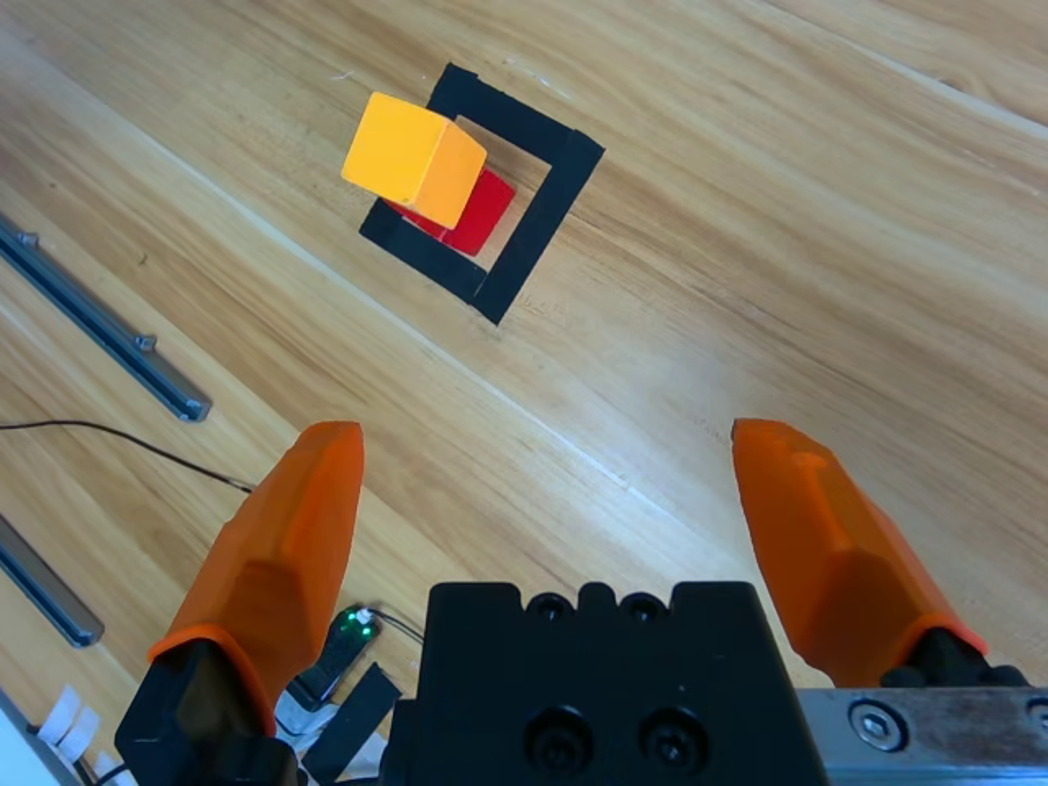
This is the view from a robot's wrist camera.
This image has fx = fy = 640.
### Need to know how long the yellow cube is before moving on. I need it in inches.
2.2 inches.

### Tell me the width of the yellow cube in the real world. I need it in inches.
1.5 inches.

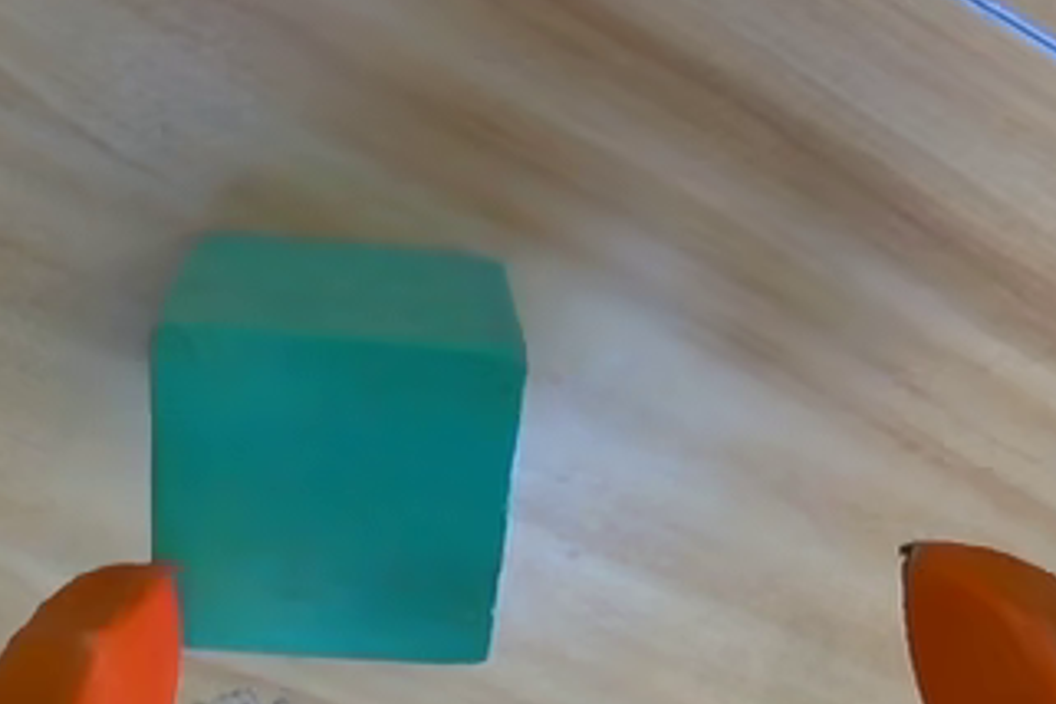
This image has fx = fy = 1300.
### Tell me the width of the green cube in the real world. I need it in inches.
1.6 inches.

